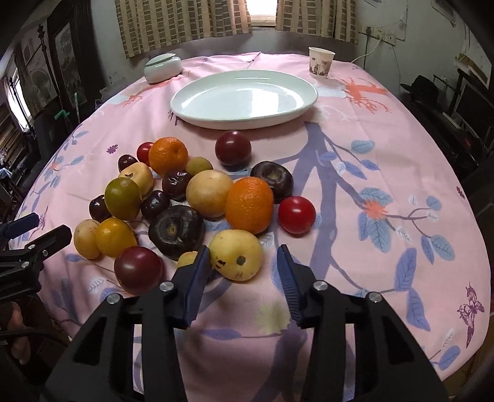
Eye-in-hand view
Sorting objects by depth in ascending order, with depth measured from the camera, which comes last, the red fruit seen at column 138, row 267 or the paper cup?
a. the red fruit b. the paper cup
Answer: b
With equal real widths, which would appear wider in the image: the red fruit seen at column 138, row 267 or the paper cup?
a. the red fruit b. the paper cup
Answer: a
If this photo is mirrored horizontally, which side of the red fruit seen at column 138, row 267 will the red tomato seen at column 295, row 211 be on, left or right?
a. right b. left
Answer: b
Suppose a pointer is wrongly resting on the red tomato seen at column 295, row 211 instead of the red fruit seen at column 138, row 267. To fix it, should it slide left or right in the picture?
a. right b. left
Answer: b
